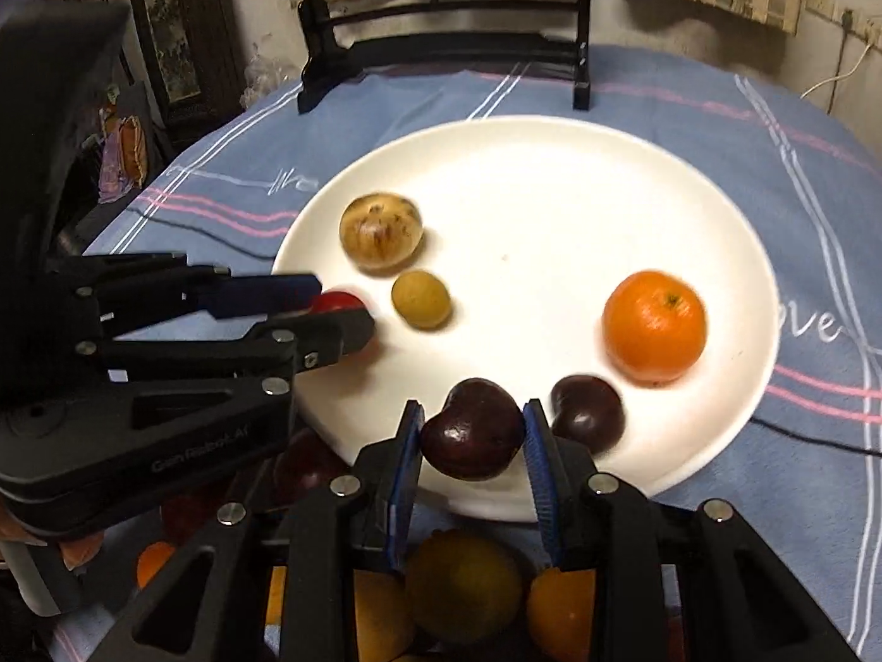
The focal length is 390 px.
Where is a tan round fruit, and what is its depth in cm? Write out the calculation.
Pixel: (422, 301)
Edge pixels: (399, 277), (444, 322)
Apparent size = sqrt((444 - 399)**2 + (322 - 277)**2) = 64 px
Physical size ~ 2.9 cm
Distance from the camera = focal length * physical size / apparent size = 390 * 2.9 / 64 = 17.7 cm
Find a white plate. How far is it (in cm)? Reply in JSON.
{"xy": [541, 212], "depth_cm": 22.9}
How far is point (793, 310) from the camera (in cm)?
17.0
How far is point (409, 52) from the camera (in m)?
0.401
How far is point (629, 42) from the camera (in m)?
0.788
